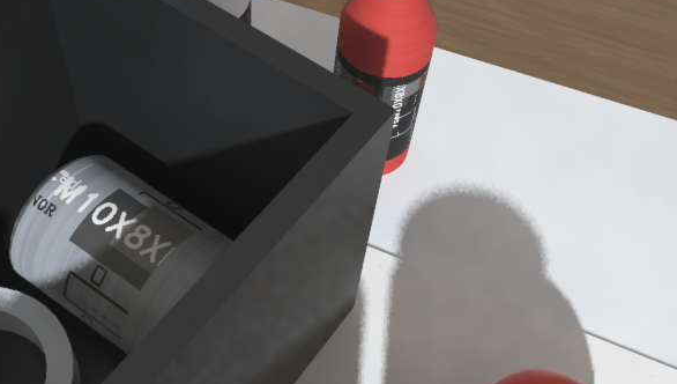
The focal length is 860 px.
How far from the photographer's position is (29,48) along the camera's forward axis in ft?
1.412

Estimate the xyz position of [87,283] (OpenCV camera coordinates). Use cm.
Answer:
(-11.7, 4.3, 40.7)

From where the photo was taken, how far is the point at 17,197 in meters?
0.490

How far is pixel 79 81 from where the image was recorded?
467 millimetres

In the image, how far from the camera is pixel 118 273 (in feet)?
1.318

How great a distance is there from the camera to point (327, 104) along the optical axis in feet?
1.137

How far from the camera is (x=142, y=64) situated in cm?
41.3

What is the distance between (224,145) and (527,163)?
0.222 meters

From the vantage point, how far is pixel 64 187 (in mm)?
419

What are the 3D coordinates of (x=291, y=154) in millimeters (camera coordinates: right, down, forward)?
(-21, -17, 388)

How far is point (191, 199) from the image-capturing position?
483 mm

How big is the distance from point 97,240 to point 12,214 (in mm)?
113

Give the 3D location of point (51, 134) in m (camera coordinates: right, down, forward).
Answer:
(-0.160, -0.032, 0.485)

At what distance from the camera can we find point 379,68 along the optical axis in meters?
0.457
